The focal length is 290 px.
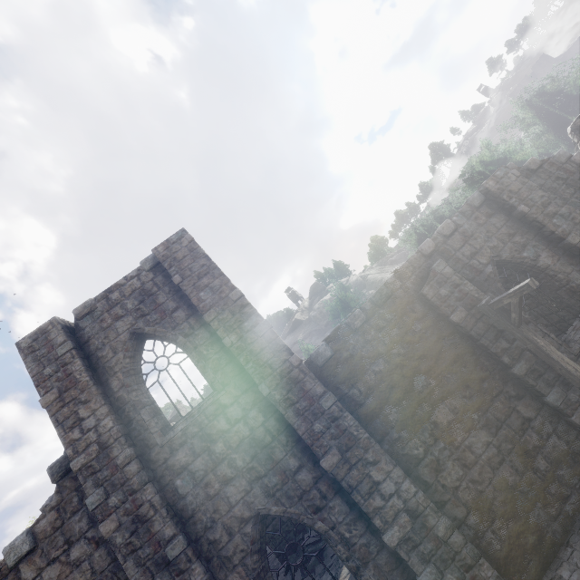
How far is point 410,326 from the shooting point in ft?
28.1

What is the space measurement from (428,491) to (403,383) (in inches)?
99.1

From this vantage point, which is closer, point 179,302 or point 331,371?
point 331,371

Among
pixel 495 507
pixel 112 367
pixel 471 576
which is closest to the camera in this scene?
pixel 471 576

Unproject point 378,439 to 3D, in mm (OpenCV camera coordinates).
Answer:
(2293, 3870, 7527)

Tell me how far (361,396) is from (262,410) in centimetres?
272

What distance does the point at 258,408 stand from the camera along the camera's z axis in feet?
25.8

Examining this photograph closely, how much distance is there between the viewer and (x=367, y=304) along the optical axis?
8.89 metres

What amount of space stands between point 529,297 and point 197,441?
44.7ft

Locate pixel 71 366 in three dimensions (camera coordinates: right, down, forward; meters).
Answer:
(-6.17, 2.16, 8.18)

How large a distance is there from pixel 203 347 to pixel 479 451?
7844 mm

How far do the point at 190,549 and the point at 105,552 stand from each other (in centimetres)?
212

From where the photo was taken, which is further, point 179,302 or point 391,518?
point 179,302

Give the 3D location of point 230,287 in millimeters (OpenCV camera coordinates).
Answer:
(-1825, -70, 8914)

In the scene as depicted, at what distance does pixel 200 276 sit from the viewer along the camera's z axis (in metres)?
9.09

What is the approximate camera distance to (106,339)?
8.77 meters

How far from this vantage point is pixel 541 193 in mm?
9758

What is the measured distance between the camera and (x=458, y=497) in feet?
23.0

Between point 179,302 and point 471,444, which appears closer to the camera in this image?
point 471,444

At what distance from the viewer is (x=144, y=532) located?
662 centimetres

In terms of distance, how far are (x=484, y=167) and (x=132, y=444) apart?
3912cm

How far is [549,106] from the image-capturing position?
2820cm

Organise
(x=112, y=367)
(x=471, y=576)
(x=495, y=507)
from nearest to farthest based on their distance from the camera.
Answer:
(x=471, y=576)
(x=495, y=507)
(x=112, y=367)
